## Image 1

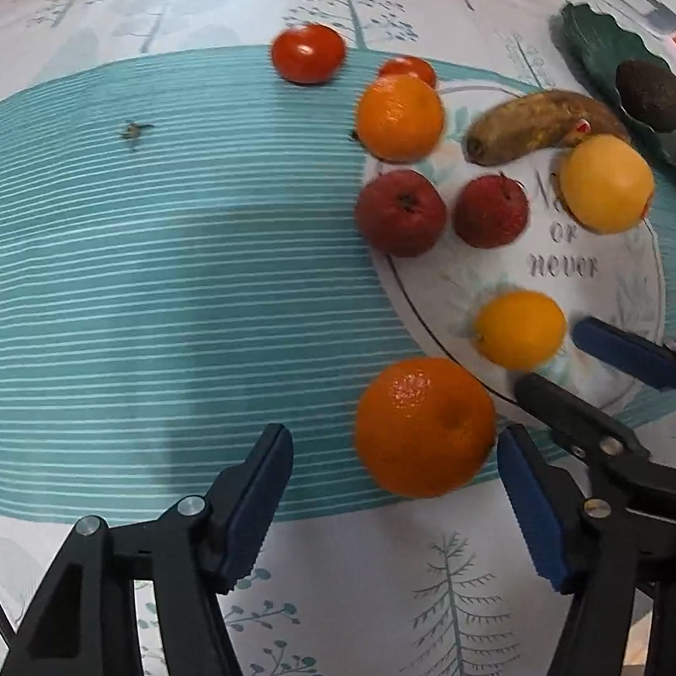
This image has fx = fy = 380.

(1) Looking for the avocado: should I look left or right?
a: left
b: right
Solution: b
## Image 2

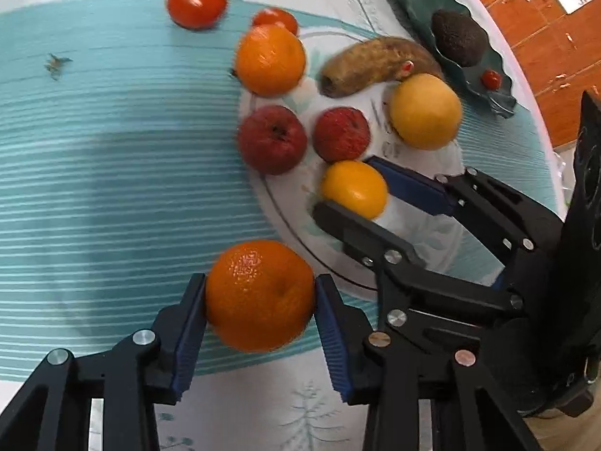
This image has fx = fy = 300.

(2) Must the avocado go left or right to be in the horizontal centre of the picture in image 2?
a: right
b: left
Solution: b
